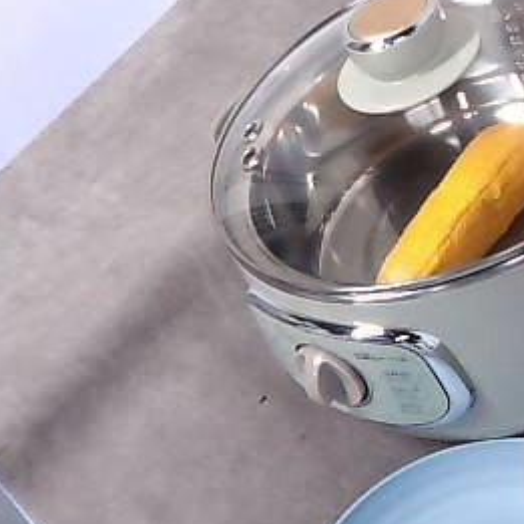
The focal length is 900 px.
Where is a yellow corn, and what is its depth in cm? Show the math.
Position in the image: (468, 205)
Opposite edges: (438, 185), (497, 240)
Span in pixels = √((497 - 438)² + (240 - 185)²) = 81 px
Physical span ≈ 4.2 cm
Depth = focal length × physical span / span in pixels = 900 × 4.2 / 81 = 46.7 cm
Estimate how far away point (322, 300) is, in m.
0.407
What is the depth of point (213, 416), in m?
0.579
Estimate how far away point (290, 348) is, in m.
0.448
